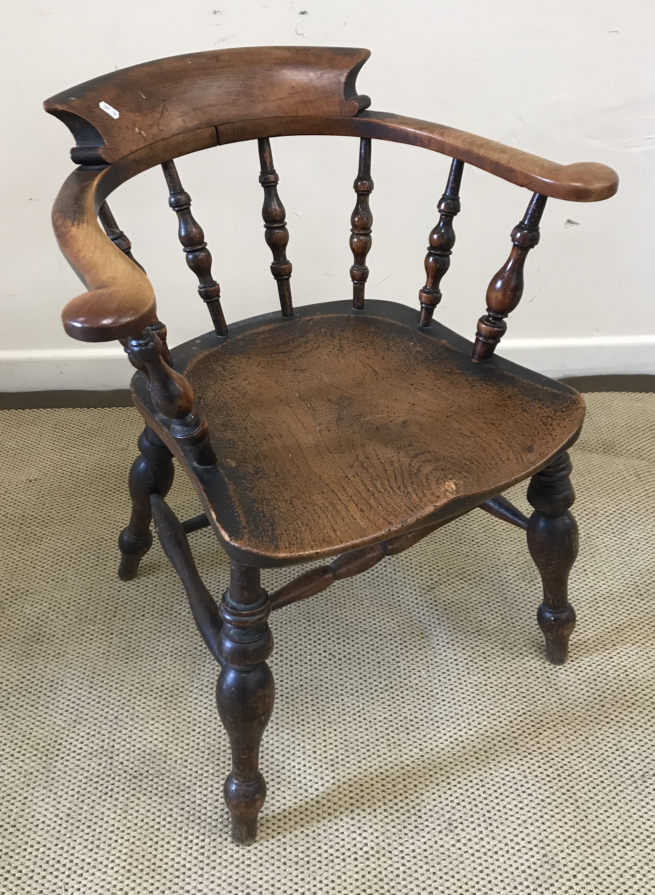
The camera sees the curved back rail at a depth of 1.4m.
